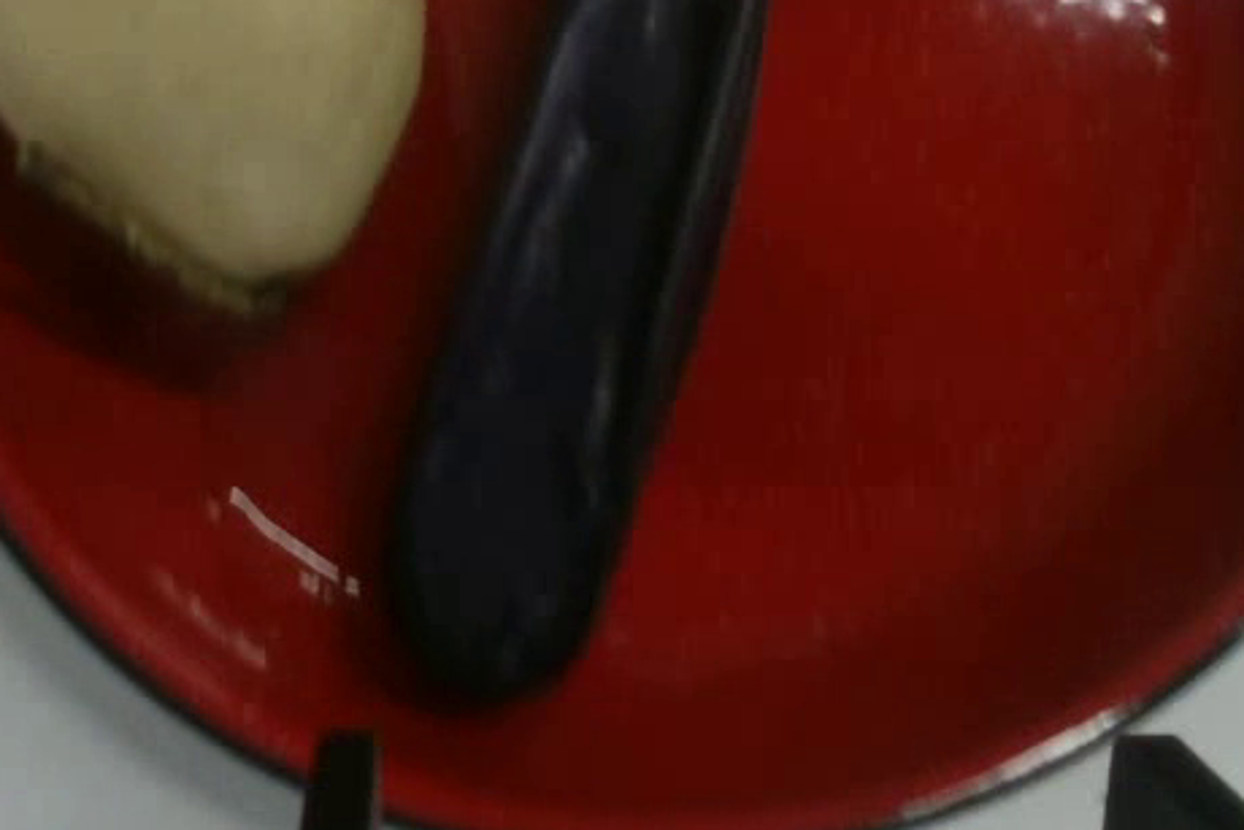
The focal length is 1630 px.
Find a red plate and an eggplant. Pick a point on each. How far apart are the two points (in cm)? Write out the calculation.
Red plate: pixel (896, 652), depth ≈ 26.4 cm
Eggplant: pixel (582, 298), depth ≈ 24.2 cm
Gap across the image ≈ 7.6 cm
Depth gap = 26.4 - 24.2 = 2.2 cm
Distance = sqrt(gap across the image^2 + depth gap^2) = sqrt(7.6^2 + 2.2^2) = 7.9 cm
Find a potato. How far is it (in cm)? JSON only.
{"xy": [177, 41], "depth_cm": 22.6}
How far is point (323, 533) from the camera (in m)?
0.276
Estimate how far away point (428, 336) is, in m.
0.275
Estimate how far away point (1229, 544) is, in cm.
25.2
